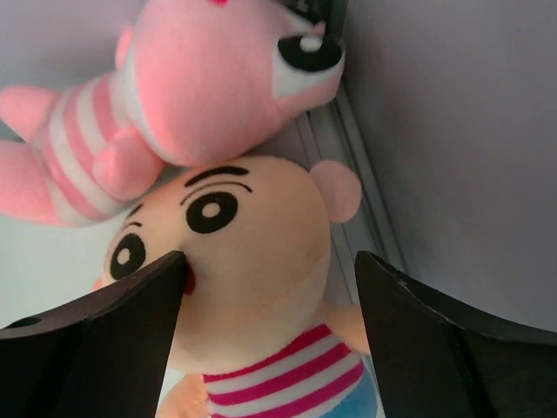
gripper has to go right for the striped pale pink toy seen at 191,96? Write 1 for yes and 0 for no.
0
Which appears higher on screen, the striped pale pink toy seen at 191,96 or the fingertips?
the striped pale pink toy seen at 191,96
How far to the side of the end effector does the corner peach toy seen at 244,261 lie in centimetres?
left: 1.0 centimeters
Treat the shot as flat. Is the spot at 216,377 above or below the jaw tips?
below
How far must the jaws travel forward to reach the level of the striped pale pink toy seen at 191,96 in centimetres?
approximately 4.9 centimeters
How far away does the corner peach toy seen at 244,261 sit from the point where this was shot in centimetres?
approximately 13.9 centimeters
